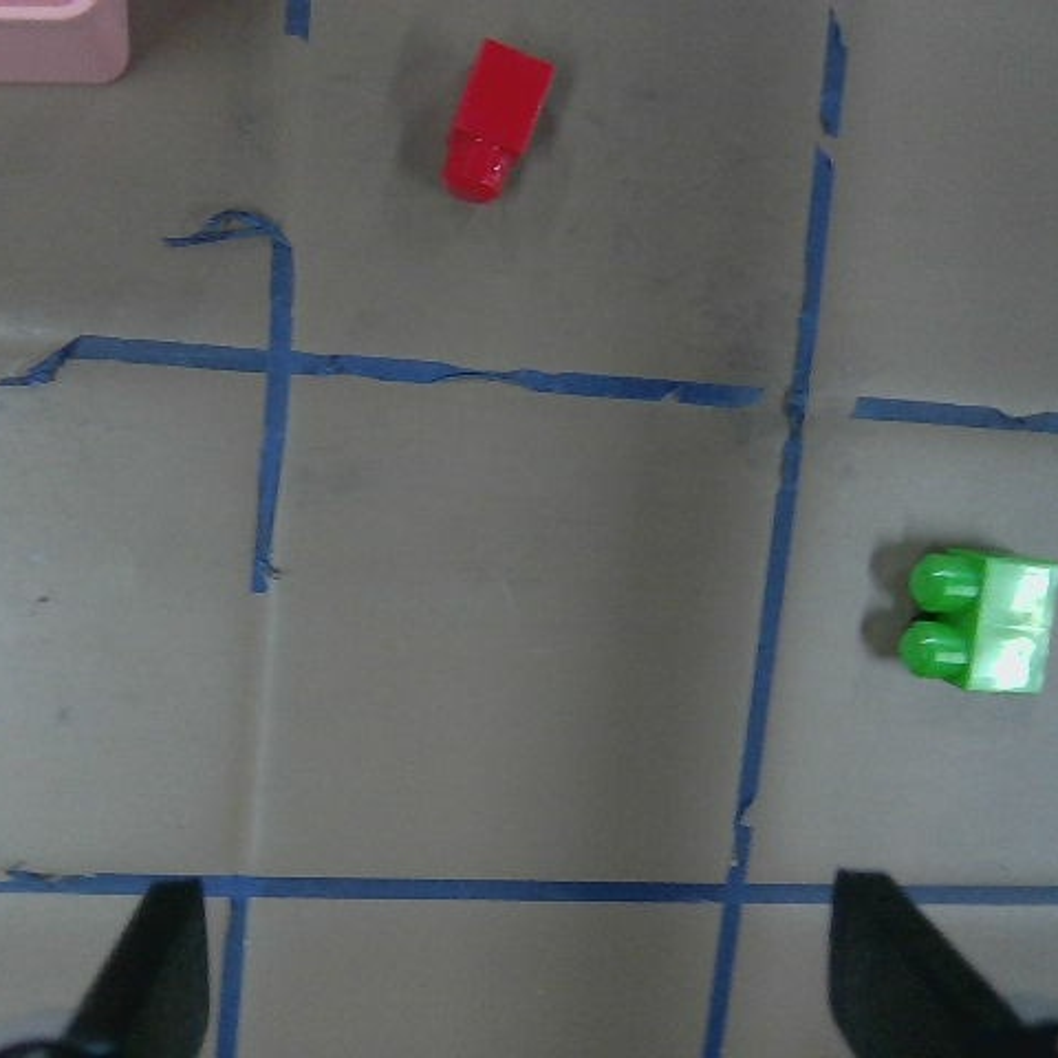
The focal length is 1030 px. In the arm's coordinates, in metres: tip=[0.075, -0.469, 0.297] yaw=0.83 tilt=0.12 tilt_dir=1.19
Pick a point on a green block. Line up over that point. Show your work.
Green block: at (977, 638)
Where the gripper would land: (387, 613)
Offset right in the image ≈ 0.265 m
Offset up in the image ≈ -0.018 m
Image right, in the arm's axes = (cos(yaw), sin(yaw)) = (cos(0.83), sin(0.83)) = (0.675, 0.738)
Image up, in the arm's axes = (-sin(yaw), cos(yaw)) = (-0.738, 0.675)
Move = offset right × image right + offset up × image up = 0.265 × (0.675, 0.738) + (-0.018) × (-0.738, 0.675) = (0.192, 0.183) m
Target = tip + move = (0.075, -0.469) + (0.192, 0.183) = (0.267, -0.286) m
Distance to move = √(0.192² + 0.183²) = 0.265 m
Lined up before moving (within 0.02 m)? 0.265 ≥ 0.02, so no
